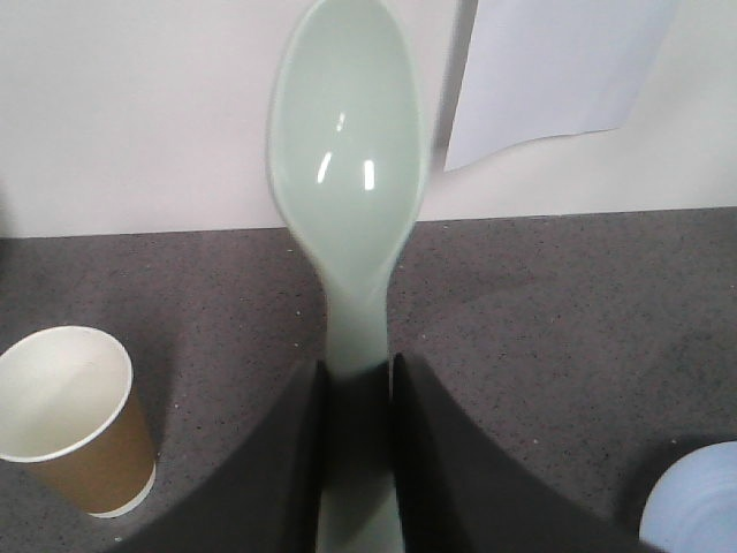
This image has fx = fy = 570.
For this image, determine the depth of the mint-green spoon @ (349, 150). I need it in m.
That's 0.142 m.

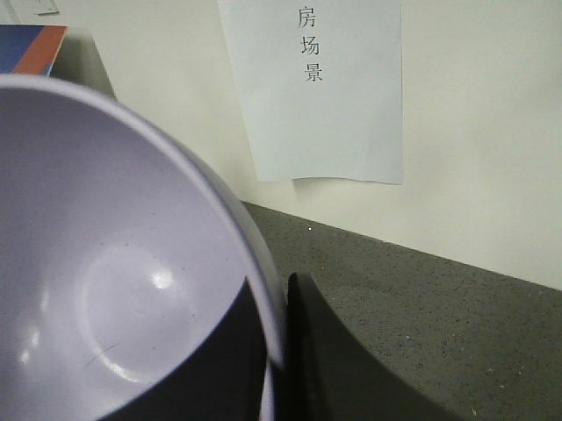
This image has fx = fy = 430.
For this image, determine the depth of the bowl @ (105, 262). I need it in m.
That's 0.158 m.

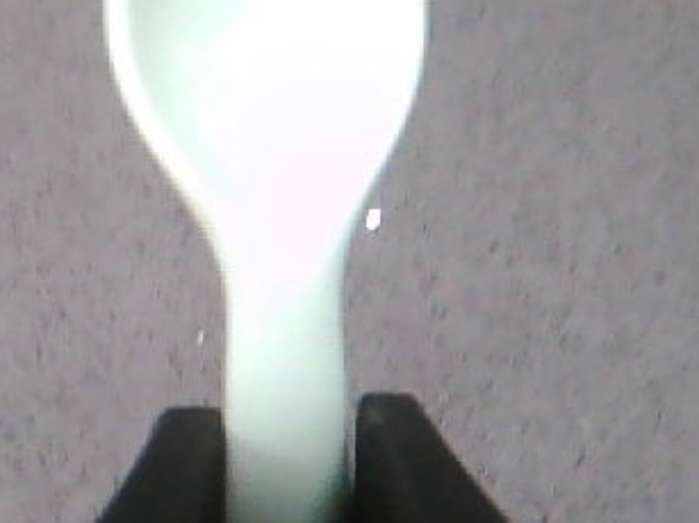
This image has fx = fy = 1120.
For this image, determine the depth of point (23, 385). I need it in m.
That's 0.393 m.

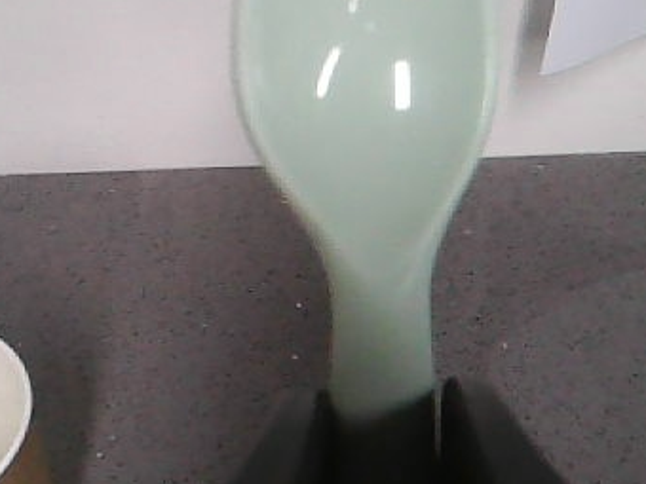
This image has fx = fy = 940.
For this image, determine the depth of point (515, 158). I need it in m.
That's 0.624 m.

